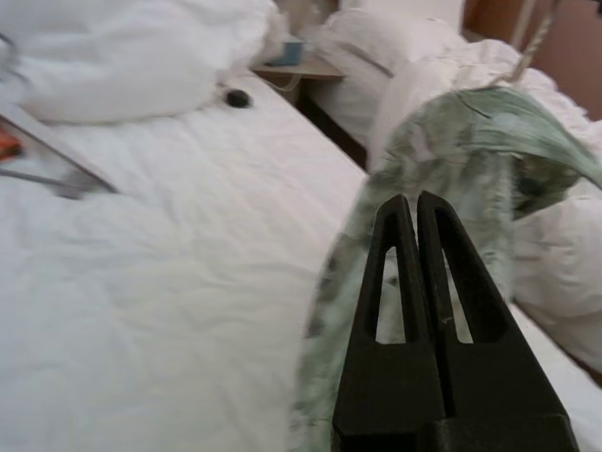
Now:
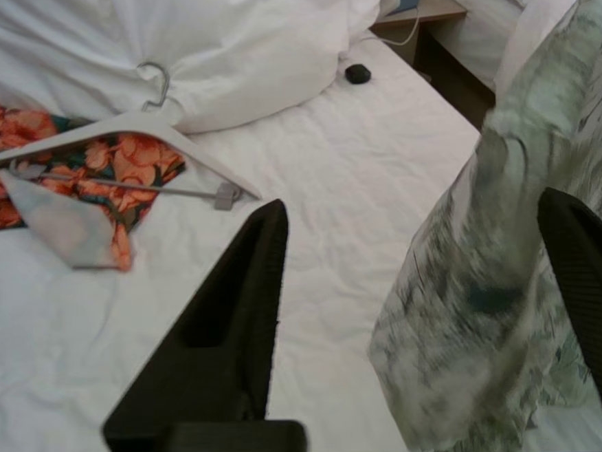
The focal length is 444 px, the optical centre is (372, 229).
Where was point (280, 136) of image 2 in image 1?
[147, 138]
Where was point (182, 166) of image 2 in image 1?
[18, 149]
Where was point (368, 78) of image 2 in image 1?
[248, 103]
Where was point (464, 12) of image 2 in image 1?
[341, 76]
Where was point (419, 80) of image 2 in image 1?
[300, 116]
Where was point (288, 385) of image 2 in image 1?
[136, 370]
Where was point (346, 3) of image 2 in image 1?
[231, 28]
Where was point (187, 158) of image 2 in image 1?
[27, 139]
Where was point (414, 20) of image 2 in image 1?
[296, 74]
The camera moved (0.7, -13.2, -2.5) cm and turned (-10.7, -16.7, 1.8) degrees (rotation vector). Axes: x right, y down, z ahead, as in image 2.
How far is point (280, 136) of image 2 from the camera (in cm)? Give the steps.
In image 1: (147, 138)
Lens distortion: small
Without the rotation = (147, 138) rotated by (10.7, 16.7, -1.8) degrees = (281, 65)
Shift in y = 65 − 136 = -71 px
Pixels from centre = 65 − 229 = -164 px
Depth = (focal length × move down − pixels from centre × move ahead) / shift = (444 × (-13.2) − (-164) × (-2.5)) / (-71) = (-5860.8 − 410) / (-71) = -6270.8 / (-71) = 88.3 cm
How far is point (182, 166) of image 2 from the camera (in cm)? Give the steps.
In image 1: (18, 149)
Lens distortion: small
Without the rotation = (18, 149) rotated by (10.7, 16.7, -1.8) degrees = (181, 88)
Shift in y = 88 − 166 = -78 px
Pixels from centre = 88 − 229 = -141 px
Depth = (focal length × move down − pixels from centre × move ahead) / shift = (444 × (-13.2) − (-141) × (-2.5)) / (-78) = (-5860.8 − 352.5) / (-78) = -6213.3 / (-78) = 79.7 cm
